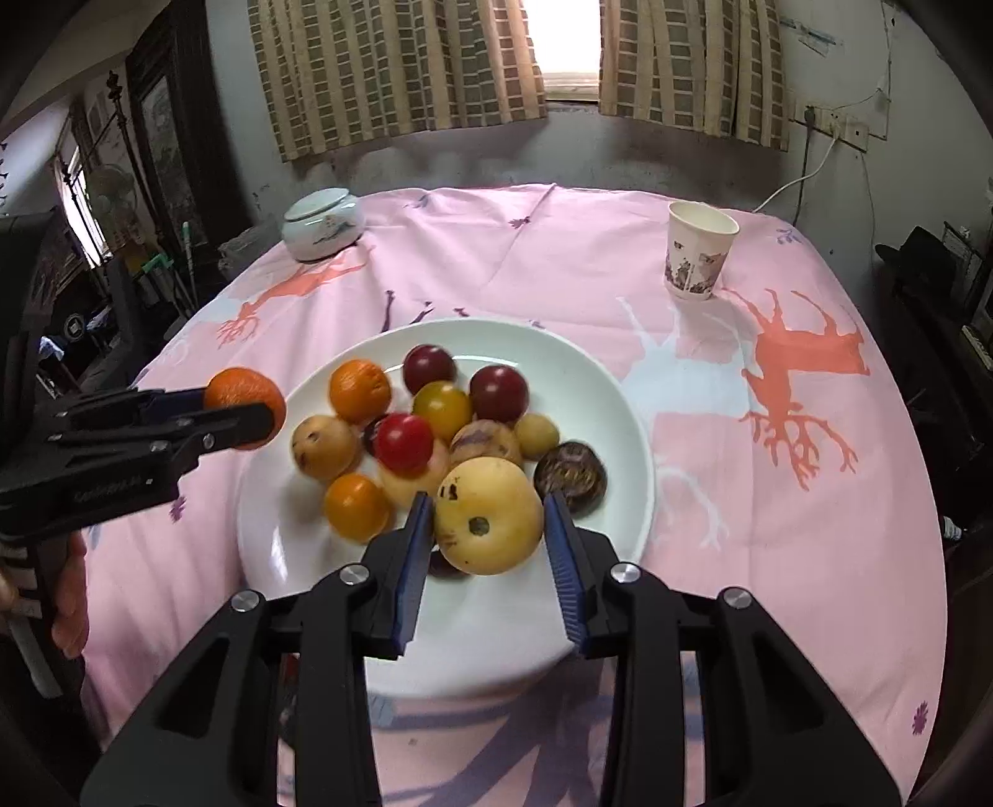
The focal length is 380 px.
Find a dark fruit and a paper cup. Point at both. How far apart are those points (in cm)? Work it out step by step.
Dark fruit: pixel (571, 478), depth ~ 19.7 cm
Paper cup: pixel (699, 257), depth ~ 29.0 cm
Offset across the image ~ 22.6 cm
Depth offset = 29.0 - 19.7 = 9.3 cm
Straight-line distance = sqrt(offset across the image**2 + depth offset**2) = sqrt(22.6**2 + 9.3**2) = 24.4 cm
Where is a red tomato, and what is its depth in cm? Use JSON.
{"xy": [402, 439], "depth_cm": 18.9}
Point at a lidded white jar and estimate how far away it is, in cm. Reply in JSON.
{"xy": [323, 224], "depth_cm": 47.1}
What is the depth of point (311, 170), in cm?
110.1
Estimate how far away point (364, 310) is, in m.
0.39
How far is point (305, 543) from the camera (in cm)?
21.0
